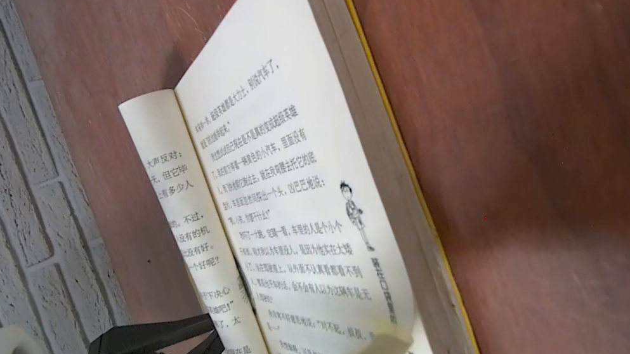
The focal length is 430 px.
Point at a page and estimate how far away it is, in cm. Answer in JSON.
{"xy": [152, 116], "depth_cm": 22.0}
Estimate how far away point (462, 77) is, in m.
0.108
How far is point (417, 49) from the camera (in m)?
0.116
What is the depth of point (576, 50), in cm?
8.7
